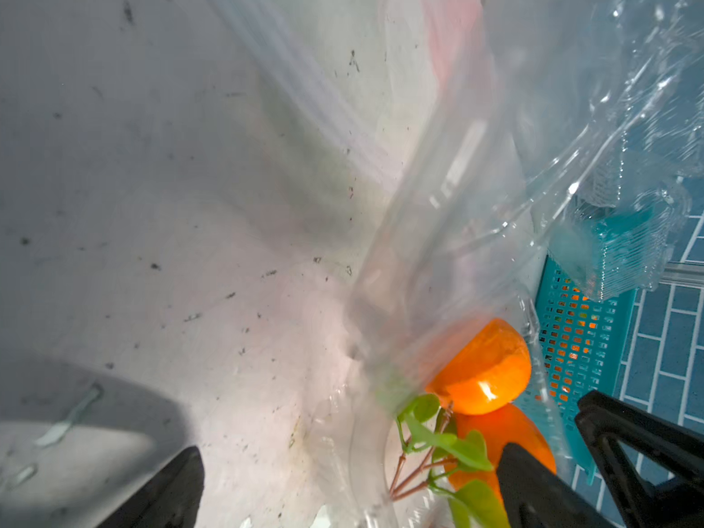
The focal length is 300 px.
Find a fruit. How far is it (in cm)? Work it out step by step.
Position in the image: (482, 380)
Endpoints: (452, 409), (523, 339)
Size in pixels = √((523 - 452)² + (409 - 339)²) = 100 px
Actual size ≈ 5.5 cm
Distance = focal length · actual size / size in pixels = 300 · 5.5 / 100 = 16.5 cm
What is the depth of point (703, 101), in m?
0.358
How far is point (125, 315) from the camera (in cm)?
8.2
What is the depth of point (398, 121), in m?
0.153
